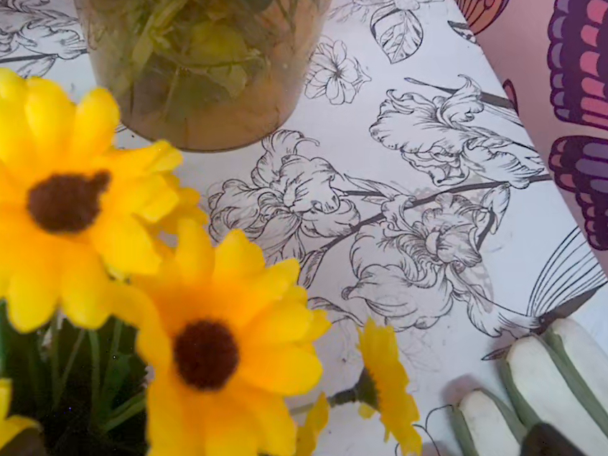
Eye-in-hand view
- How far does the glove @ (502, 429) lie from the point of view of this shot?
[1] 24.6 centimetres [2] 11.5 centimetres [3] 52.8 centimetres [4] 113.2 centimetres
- 1
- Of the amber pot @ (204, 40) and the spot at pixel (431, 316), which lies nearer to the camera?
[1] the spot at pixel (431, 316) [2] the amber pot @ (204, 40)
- 2
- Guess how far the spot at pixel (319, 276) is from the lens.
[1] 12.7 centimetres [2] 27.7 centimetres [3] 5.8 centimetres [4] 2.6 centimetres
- 2
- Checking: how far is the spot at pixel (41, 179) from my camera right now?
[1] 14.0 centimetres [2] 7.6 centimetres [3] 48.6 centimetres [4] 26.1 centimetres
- 2
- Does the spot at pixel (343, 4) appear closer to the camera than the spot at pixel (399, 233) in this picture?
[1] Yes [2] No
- 2
